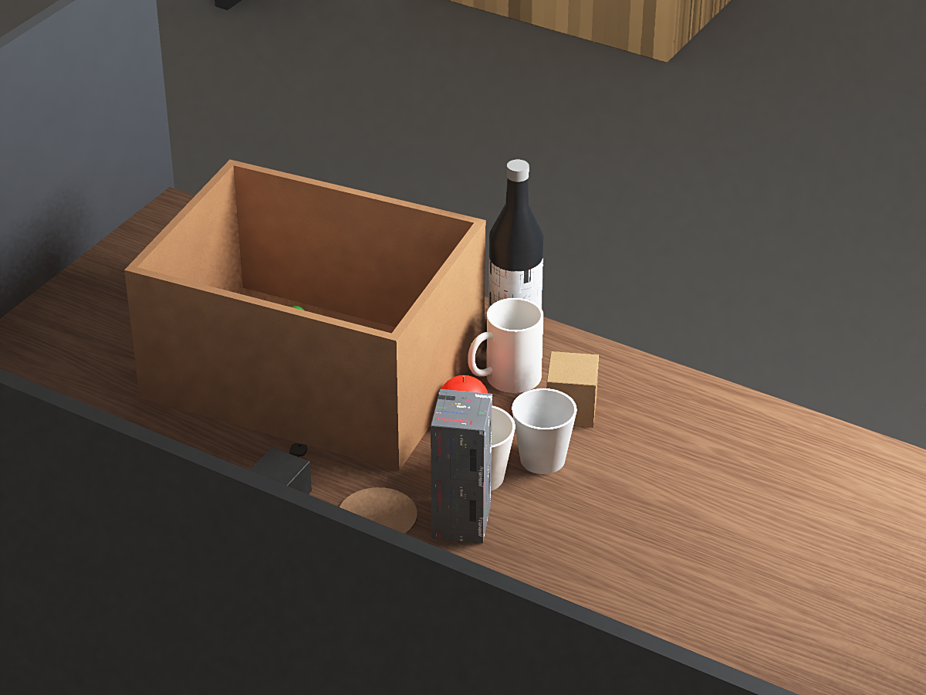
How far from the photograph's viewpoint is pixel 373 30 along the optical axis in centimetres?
536.0

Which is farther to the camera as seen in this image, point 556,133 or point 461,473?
point 556,133

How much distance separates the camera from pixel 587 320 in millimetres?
4368

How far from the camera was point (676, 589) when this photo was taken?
8.559 feet

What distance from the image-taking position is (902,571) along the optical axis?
2.63 meters

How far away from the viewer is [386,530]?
218.6 cm

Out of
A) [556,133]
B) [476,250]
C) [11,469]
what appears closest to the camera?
[11,469]

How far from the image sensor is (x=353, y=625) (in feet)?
7.48

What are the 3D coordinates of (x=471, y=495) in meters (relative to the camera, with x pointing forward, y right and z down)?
(2.627, 0.011, 0.187)

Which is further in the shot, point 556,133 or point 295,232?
point 556,133

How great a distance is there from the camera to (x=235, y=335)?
108.82 inches

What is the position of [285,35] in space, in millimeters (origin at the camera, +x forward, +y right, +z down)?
(5336, -456, -802)

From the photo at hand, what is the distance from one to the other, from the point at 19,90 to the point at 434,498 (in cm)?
86.1

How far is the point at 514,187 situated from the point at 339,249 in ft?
0.99

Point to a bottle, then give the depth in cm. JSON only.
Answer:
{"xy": [515, 243], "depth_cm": 287.3}

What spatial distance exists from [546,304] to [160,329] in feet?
5.59

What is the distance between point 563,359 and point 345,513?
722mm

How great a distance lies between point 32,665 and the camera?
2687mm
